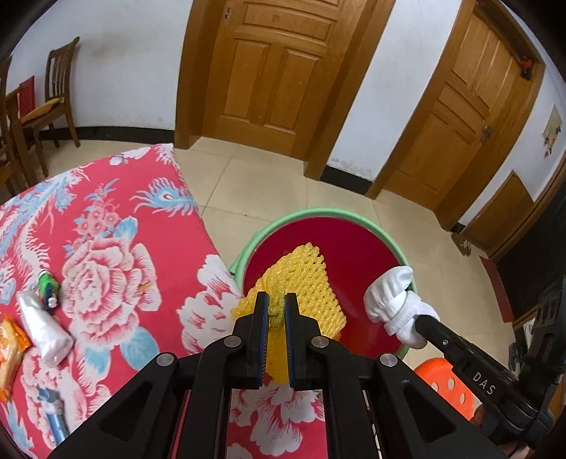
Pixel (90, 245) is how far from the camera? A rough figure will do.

164 millimetres.

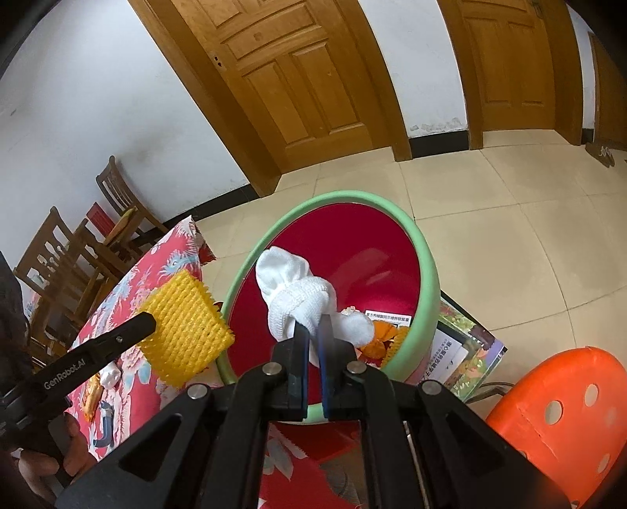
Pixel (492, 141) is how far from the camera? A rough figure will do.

981 millimetres.

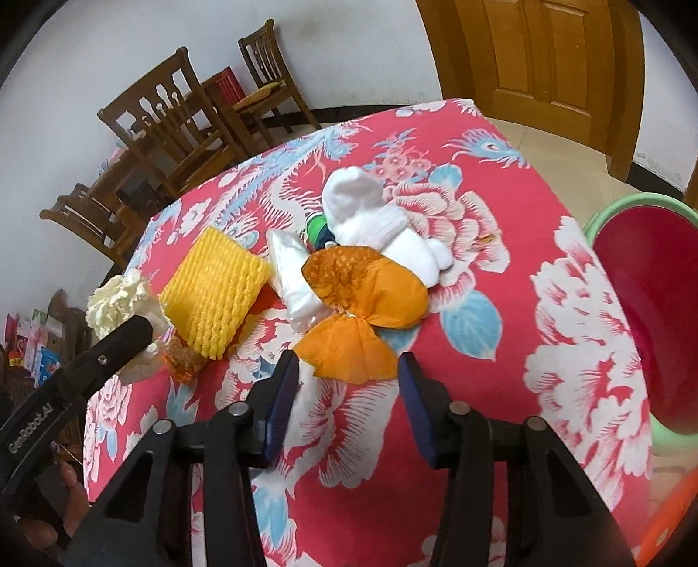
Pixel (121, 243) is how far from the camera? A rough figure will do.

1066 millimetres.

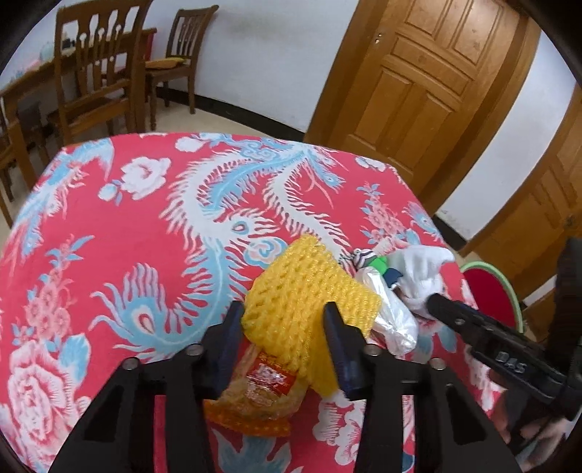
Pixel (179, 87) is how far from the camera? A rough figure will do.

1371 millimetres.

